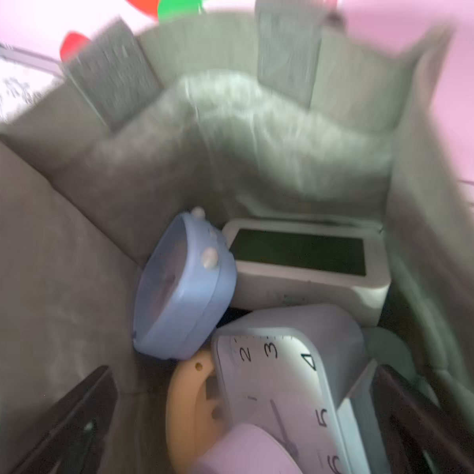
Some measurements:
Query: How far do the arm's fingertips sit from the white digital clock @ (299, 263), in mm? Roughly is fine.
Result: ~117 millimetres.
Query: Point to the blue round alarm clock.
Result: (185, 295)
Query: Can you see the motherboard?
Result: Nope.
